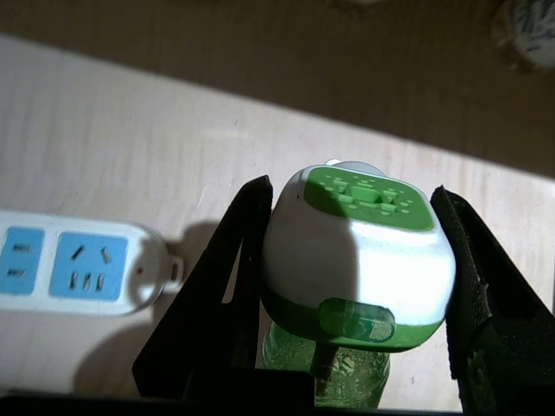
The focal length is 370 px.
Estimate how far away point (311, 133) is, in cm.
26.6
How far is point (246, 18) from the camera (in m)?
0.264
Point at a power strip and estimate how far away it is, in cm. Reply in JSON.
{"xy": [32, 262], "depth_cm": 19.3}
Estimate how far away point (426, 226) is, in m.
0.092
